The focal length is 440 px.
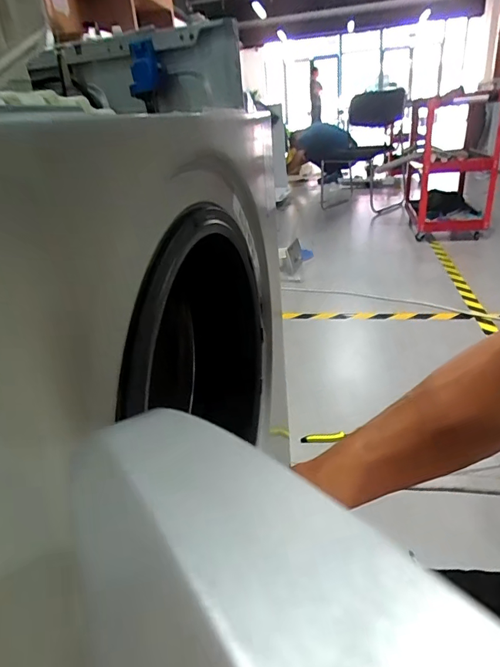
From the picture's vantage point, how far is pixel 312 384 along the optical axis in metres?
1.291

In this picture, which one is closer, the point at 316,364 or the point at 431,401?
the point at 431,401

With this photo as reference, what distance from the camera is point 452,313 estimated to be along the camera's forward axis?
154.7cm

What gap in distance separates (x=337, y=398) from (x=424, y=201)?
1.432m

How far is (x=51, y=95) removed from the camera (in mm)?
328

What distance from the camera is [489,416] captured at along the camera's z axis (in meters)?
0.322

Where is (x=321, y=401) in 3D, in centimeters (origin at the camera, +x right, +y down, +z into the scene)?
(20.8, 19.6, 126.2)

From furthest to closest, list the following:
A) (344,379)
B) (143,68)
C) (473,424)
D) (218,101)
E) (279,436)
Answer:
1. (344,379)
2. (279,436)
3. (218,101)
4. (143,68)
5. (473,424)

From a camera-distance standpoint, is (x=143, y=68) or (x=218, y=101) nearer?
(x=143, y=68)

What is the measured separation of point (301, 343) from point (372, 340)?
252mm

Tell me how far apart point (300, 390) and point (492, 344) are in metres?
0.945

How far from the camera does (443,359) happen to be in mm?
1401

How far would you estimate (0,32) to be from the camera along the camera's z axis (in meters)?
0.215

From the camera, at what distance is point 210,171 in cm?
36.2

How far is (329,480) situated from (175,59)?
0.534 meters

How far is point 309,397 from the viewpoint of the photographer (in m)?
1.260

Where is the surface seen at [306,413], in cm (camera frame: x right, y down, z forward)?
(15.8, 22.3, 122.8)

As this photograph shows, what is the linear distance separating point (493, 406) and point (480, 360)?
36 mm

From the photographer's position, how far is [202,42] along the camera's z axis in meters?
0.539

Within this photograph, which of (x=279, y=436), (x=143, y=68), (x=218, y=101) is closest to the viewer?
(x=143, y=68)

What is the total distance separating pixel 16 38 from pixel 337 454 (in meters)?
0.321

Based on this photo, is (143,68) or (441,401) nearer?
(441,401)

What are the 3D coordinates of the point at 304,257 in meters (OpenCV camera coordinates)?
(0.280, -0.388, 2.229)
